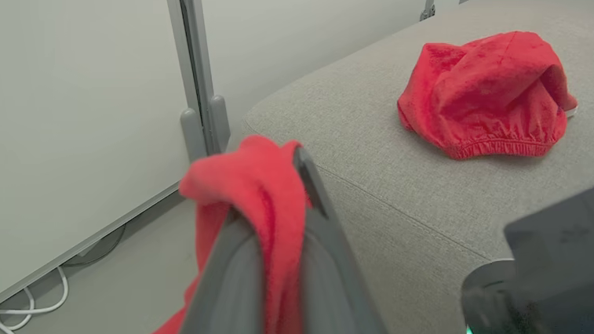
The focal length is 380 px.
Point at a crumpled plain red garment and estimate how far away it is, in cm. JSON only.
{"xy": [487, 91], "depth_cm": 40.6}
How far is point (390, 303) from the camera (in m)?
0.43
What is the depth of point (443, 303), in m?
0.38
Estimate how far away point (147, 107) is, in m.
0.74
